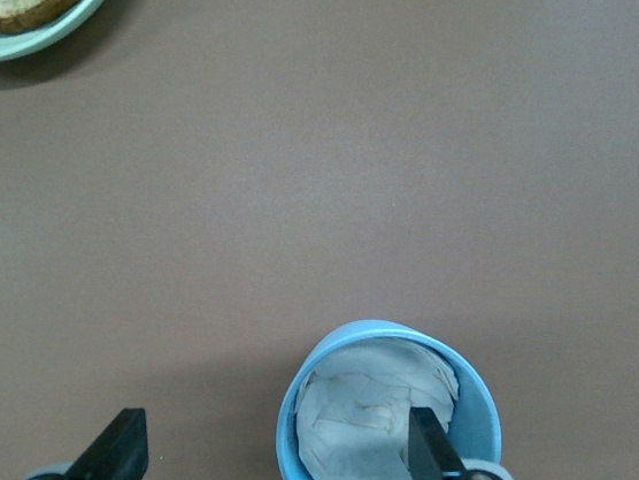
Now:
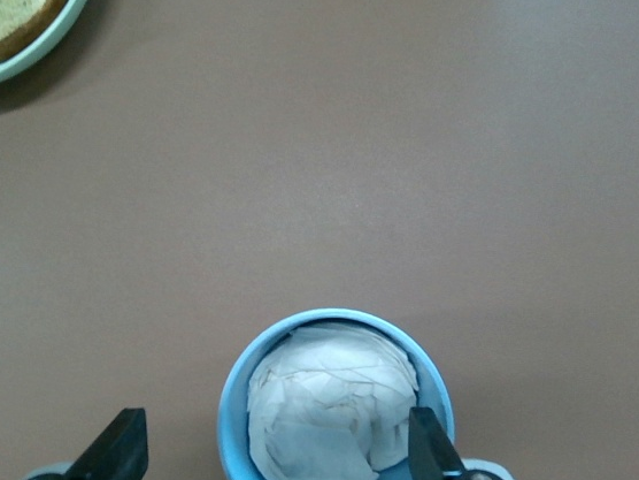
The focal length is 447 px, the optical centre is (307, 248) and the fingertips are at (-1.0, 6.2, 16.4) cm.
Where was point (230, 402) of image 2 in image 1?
[285, 403]
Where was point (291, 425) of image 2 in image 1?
[331, 424]
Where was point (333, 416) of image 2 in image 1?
[370, 416]
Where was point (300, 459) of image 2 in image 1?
[341, 459]
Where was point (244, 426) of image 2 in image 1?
[292, 426]
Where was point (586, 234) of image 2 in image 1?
[614, 240]
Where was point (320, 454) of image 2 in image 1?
[359, 453]
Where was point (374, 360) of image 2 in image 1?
[413, 367]
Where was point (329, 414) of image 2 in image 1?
[366, 414]
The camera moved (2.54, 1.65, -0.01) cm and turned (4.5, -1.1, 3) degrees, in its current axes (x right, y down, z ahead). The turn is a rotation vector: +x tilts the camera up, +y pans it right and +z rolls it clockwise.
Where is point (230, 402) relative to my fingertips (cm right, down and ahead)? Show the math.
Same point in image 1: (285, 403)
Lens distortion: small
Corrected for the turn = (285, 403) rotated by (-4.5, 1.1, -3) degrees = (302, 444)
Shift in x = 302 - 230 = 72 px
Pixels from centre = 302 - 307 = -5 px
Depth = (focal length · move right - pixels from centre · move ahead) / shift = (447 · 2.54 - (-5) · (-0.01)) / 72 = (1135.38 - 0.05) / 72 = 1135.33 / 72 = 15.8 cm
Right of the camera = (x - centre x) · depth / focal length = (230 - 307) · 15.8 / 447 = -2.7 cm
Down from the camera = (y - centre y) · depth / focal length = (402 - 248) · 15.8 / 447 = 5.4 cm
From the fingertips = (right, down, depth) - fingertips = (-2.7, 5.4, 15.8) - (-1.0, 6.2, 16.4) = (-1.7, -0.8, -0.6) cm
Between the fingers? yes
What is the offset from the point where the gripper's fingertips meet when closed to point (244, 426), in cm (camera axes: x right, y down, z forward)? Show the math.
Same point in image 1: (292, 426)
Lens distortion: small
Corrected for the turn = (292, 426) rotated by (-4.5, 1.1, -3) degrees = (311, 468)
Shift in x = 311 - 244 = 67 px
Pixels from centre = 311 - 307 = 4 px
Depth = (focal length · move right - pixels from centre · move ahead) / shift = (447 · 2.54 - 4 · (-0.01)) / 67 = (1135.38 - (-0.04)) / 67 = 1135.42 / 67 = 16.9 cm
Right of the camera = (x - centre x) · depth / focal length = (244 - 307) · 16.9 / 447 = -2.4 cm
Down from the camera = (y - centre y) · depth / focal length = (426 - 248) · 16.9 / 447 = 6.7 cm
From the fingertips = (right, down, depth) - fingertips = (-2.4, 6.7, 16.9) - (-1.0, 6.2, 16.4) = (-1.4, 0.5, 0.5) cm
Between the fingers? maybe
